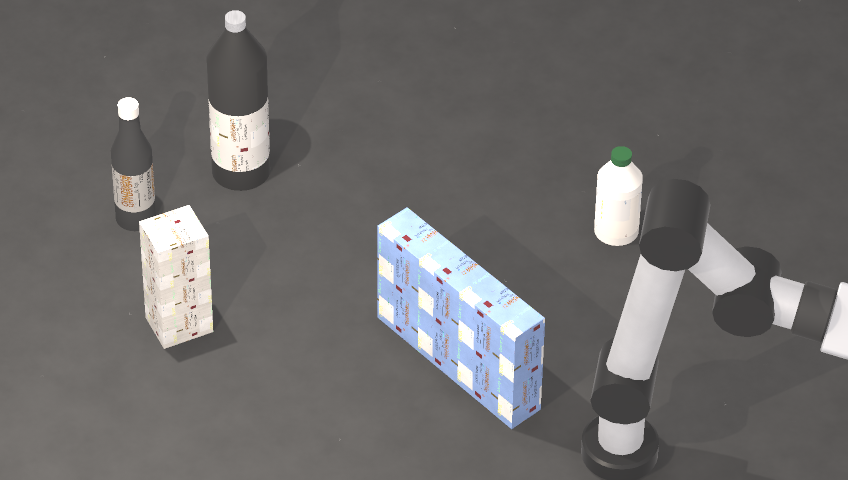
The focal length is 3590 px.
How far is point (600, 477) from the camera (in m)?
4.988
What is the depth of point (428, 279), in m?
5.019
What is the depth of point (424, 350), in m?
5.132
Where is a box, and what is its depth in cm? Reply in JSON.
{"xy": [460, 317], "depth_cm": 500.1}
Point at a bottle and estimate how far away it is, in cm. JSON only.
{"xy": [132, 169], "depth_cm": 521.9}
